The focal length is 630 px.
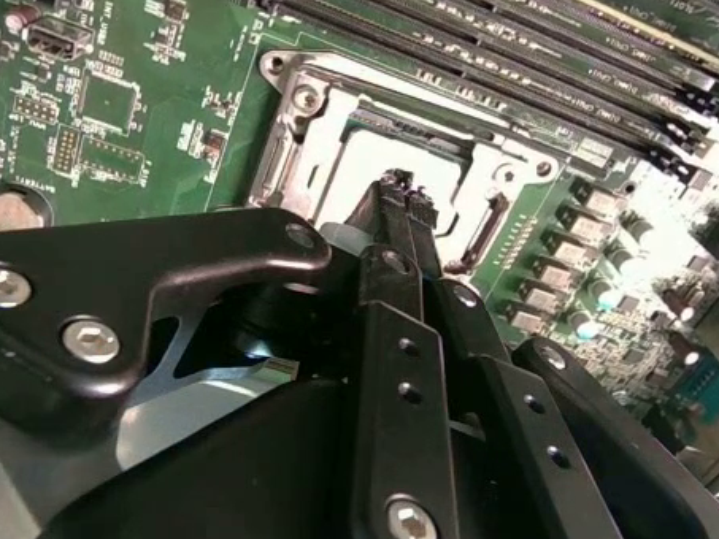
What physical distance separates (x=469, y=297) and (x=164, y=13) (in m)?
0.126

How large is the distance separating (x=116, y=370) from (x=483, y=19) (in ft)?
0.508

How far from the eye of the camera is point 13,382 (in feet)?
0.218

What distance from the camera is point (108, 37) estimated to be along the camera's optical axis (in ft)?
0.602

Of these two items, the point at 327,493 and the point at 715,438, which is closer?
the point at 327,493

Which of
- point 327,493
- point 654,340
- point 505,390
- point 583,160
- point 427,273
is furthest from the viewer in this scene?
point 654,340

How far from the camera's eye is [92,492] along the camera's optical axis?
6.3 centimetres

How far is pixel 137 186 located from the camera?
0.681ft

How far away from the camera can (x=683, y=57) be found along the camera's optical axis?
188 millimetres

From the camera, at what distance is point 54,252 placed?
3.17 inches

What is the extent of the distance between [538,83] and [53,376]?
0.170 metres

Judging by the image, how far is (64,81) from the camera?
0.189m

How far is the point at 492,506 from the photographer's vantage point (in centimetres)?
8.2

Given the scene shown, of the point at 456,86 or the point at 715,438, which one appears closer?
the point at 456,86

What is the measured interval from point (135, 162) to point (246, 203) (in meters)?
0.039

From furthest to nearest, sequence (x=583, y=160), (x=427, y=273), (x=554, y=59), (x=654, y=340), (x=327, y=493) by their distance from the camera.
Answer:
(x=654, y=340) > (x=583, y=160) > (x=554, y=59) > (x=427, y=273) > (x=327, y=493)

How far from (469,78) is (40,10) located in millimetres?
127

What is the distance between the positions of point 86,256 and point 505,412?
0.062 metres

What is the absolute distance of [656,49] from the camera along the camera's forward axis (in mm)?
189

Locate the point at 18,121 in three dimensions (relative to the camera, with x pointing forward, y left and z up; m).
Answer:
(0.195, 0.109, 0.047)

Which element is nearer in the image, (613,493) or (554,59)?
(613,493)

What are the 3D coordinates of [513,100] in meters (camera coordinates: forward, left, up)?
(0.197, -0.048, 0.053)

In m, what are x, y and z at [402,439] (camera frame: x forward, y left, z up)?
(0.076, -0.005, -0.020)
